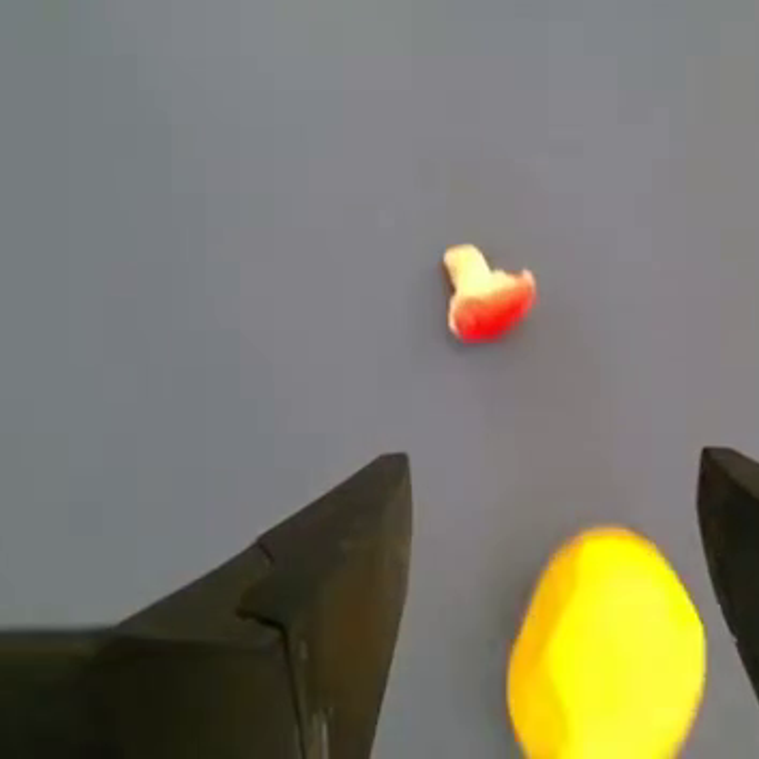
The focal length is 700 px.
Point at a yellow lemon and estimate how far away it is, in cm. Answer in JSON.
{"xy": [612, 650], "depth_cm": 17.7}
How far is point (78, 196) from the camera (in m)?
0.233
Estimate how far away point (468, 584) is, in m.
0.217
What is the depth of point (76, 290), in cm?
22.3
